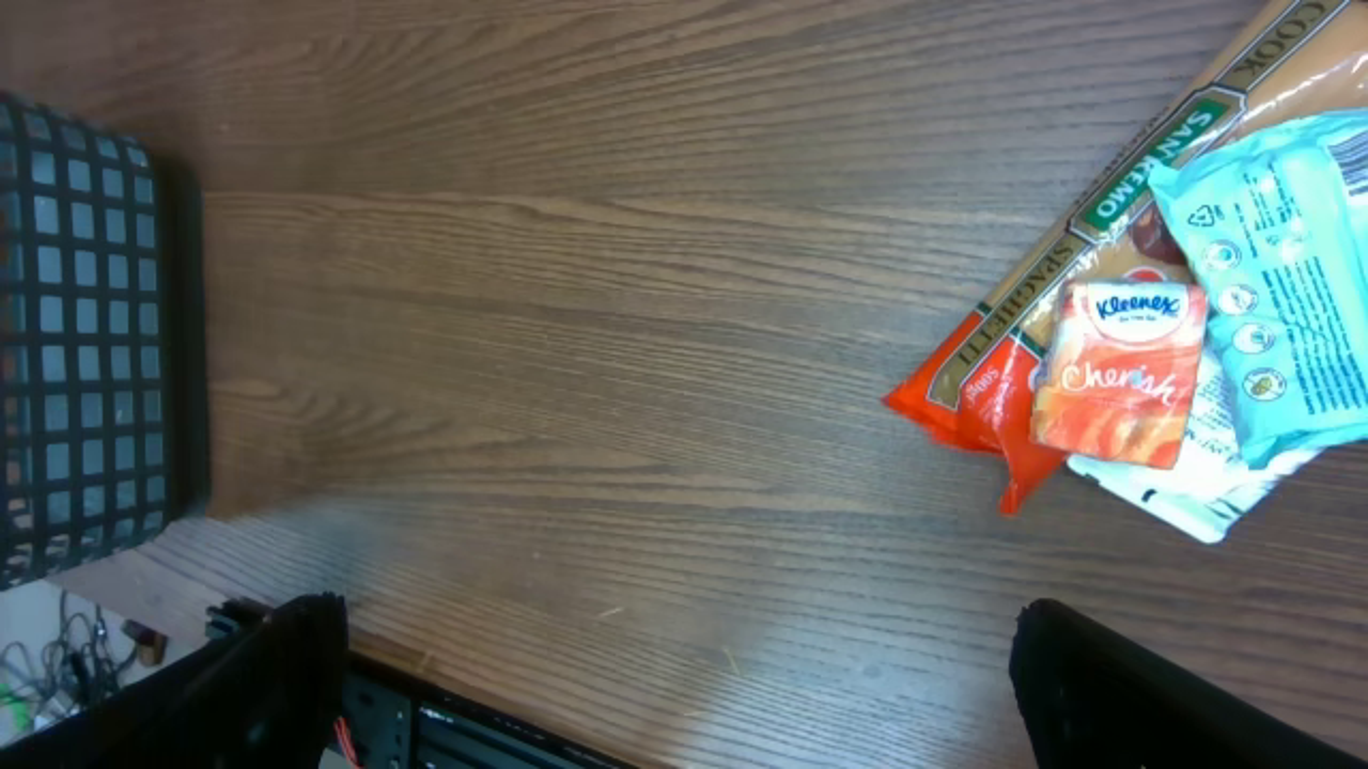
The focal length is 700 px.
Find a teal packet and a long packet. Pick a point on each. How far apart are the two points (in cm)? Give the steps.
Teal packet: at (1266, 201), depth ~ 26.5 cm
Long packet: at (1289, 73), depth ~ 27.6 cm
Difference in the image plane ~ 5.7 cm
Depth difference = 27.6 - 26.5 = 1.1 cm
Distance = sqrt(difference in the image plane**2 + depth difference**2) = sqrt(5.7**2 + 1.1**2) = 5.8 cm
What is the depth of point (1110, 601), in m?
0.340
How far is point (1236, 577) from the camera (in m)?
0.318
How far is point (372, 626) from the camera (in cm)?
55.0
